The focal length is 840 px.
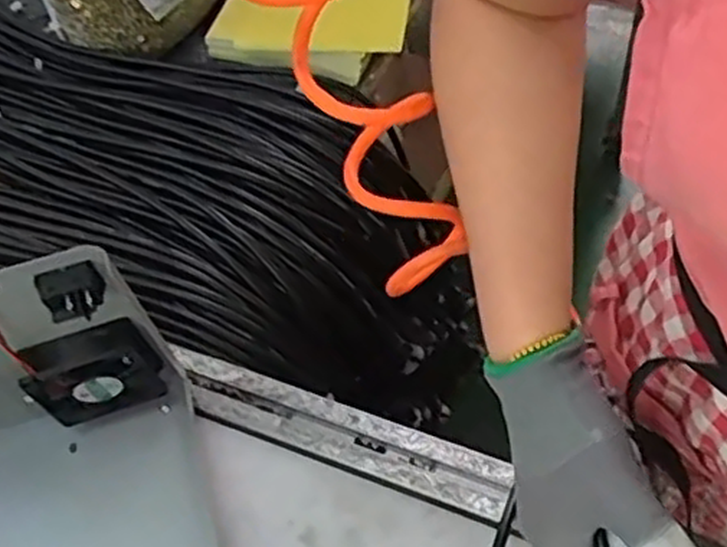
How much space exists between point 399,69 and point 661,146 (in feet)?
2.020

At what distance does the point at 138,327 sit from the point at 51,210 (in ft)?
0.576

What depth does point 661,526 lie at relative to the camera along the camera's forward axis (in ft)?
1.158

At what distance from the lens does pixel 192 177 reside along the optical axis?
0.698 meters

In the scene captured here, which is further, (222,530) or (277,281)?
(277,281)

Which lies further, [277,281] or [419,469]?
[277,281]

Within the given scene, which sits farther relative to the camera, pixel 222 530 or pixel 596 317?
pixel 222 530

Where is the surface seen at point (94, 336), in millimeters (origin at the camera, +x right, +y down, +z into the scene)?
(-164, 39, 544)

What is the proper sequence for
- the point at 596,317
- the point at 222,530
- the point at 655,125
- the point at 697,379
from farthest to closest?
the point at 222,530, the point at 596,317, the point at 697,379, the point at 655,125

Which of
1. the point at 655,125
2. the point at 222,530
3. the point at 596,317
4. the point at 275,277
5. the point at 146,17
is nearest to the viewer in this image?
the point at 655,125

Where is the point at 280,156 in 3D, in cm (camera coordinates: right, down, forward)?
(-6.9, -9.9, 72.7)

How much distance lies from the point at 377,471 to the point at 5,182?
38.3 cm

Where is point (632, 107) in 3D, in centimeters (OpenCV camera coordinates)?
(8.4, -5.2, 25.3)

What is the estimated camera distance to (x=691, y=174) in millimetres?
244

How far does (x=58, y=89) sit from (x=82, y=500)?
0.365m

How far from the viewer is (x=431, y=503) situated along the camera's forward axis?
0.566m

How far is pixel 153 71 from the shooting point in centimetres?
79.5

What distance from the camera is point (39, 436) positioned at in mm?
610

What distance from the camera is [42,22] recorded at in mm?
850

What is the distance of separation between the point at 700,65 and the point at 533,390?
20.7cm

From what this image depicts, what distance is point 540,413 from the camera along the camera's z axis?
0.393 m

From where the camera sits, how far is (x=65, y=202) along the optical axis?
692 mm

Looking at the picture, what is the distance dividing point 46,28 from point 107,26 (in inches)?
3.23
